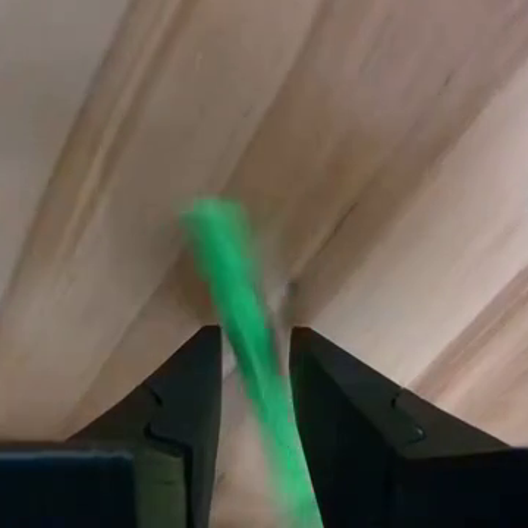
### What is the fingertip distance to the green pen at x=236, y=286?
Around 16 mm

